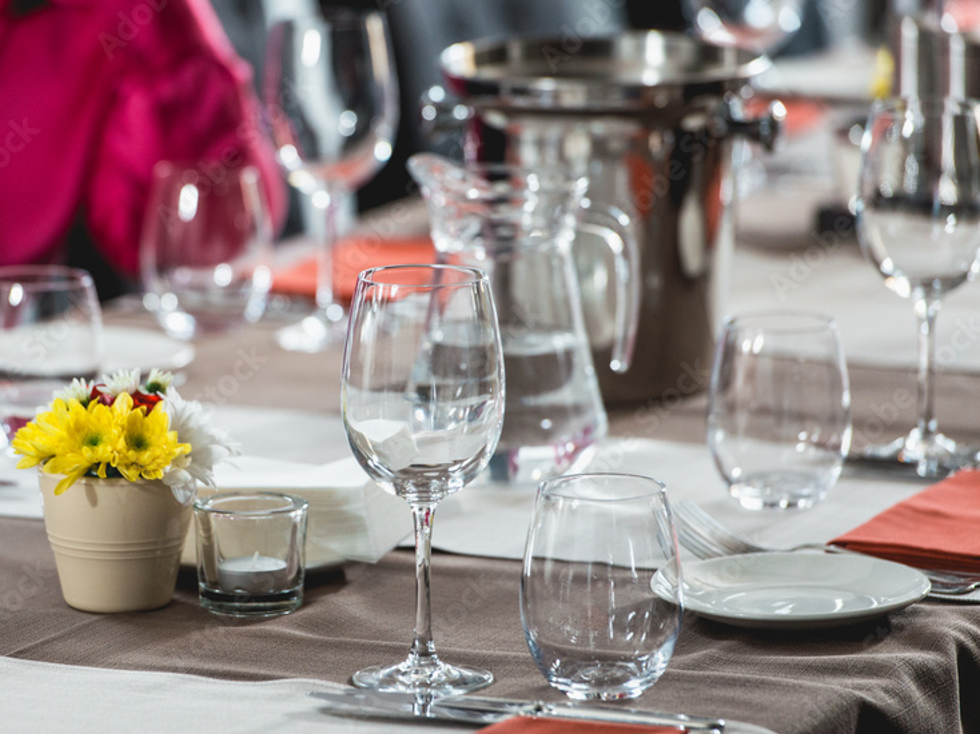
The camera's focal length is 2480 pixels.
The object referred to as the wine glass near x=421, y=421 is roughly 0.20 m long.
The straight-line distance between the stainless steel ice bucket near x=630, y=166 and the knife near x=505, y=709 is 0.57 m.
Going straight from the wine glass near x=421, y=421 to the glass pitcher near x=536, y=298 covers 0.35 m.
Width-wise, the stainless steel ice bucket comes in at 0.20 m.
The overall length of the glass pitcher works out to 0.19 m.
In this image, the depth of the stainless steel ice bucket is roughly 1.59 m.
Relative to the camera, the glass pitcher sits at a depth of 1.47 m.
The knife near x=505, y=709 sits 1.11 m from the camera.
